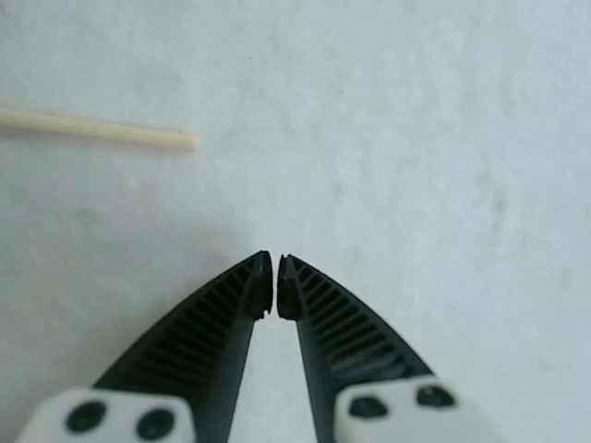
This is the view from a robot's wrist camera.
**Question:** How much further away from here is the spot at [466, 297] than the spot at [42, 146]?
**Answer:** ~75 mm

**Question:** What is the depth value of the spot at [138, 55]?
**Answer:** ~162 mm

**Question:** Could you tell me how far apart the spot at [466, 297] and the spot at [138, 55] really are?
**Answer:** ~201 mm

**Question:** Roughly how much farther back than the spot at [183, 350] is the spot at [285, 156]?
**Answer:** ~99 mm

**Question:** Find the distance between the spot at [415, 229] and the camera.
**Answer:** ~217 mm

